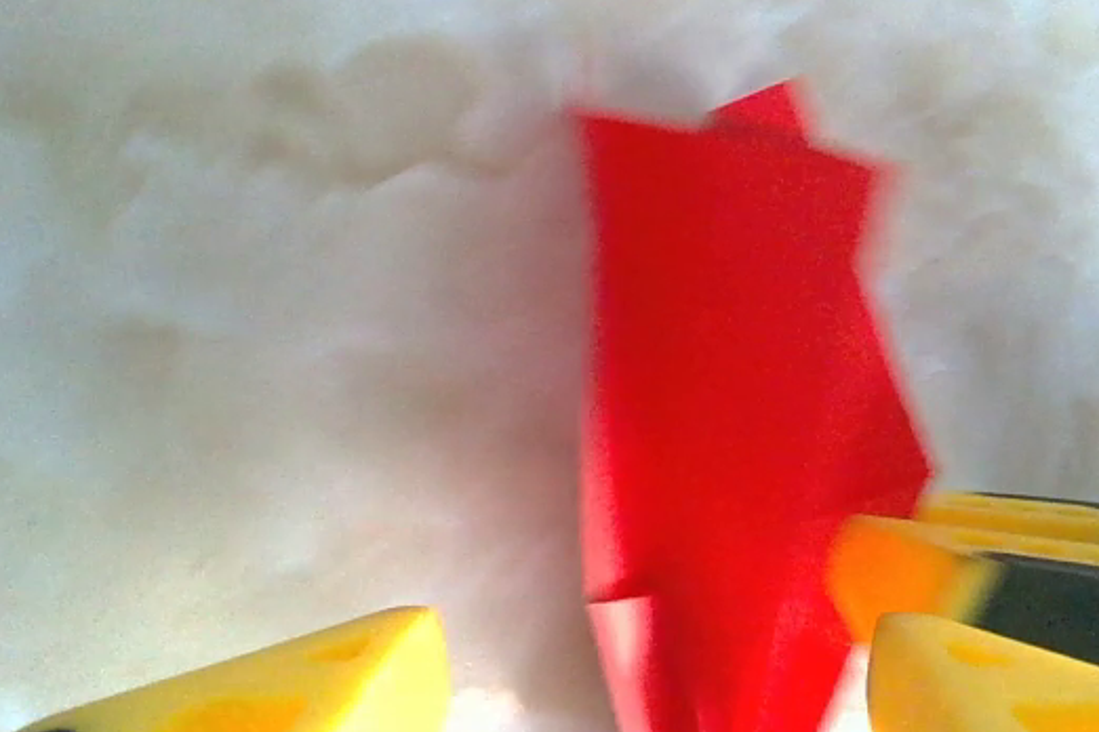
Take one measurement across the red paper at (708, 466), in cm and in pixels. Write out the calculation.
Actual span ≈ 7.9 cm
Edge pixels: (584, 466), (927, 466)
Apparent span = 927 − 584 = 343 px
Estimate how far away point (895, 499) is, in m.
0.187
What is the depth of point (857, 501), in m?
0.183
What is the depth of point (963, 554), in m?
0.153
